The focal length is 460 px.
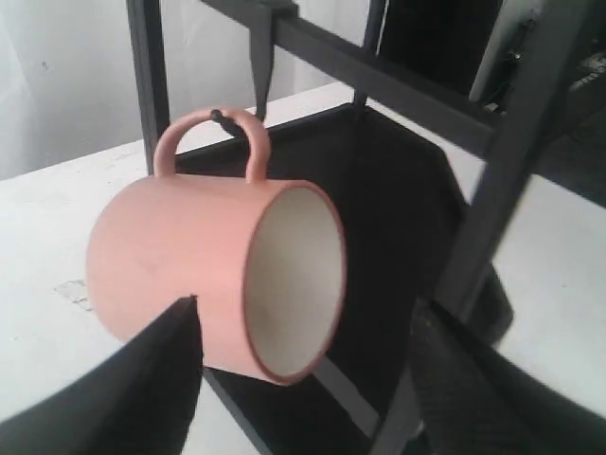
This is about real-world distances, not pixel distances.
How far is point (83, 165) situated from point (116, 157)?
0.150 ft

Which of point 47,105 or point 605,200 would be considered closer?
point 47,105

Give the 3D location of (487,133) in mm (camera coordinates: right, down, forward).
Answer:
(52, -21, 131)

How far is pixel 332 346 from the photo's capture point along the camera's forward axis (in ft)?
0.792

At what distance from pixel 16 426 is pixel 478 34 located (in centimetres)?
283.0

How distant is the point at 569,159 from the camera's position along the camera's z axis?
6.874 ft

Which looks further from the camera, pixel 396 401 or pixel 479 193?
pixel 396 401

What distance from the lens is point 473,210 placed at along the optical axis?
5.48 inches

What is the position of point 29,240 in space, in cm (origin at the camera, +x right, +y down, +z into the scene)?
(-30.4, 3.8, 52.7)

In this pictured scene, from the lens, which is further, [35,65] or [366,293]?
[35,65]

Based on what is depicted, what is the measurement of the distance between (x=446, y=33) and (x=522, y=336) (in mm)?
2247

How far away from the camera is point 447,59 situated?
252.3cm

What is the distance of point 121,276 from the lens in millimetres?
207

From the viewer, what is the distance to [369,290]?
0.283 metres

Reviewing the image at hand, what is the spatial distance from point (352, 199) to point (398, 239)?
5.2 cm

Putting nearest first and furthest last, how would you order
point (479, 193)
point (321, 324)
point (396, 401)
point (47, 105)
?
point (479, 193) < point (396, 401) < point (321, 324) < point (47, 105)

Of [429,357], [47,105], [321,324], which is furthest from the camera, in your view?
[47,105]

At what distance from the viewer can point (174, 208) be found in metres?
0.206

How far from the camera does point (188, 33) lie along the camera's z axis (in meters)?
0.792

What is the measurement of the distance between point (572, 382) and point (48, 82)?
72.8cm

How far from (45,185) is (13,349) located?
264 mm

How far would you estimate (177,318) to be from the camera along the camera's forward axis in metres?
0.100

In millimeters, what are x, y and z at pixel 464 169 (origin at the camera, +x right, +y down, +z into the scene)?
(269, -61, 772)
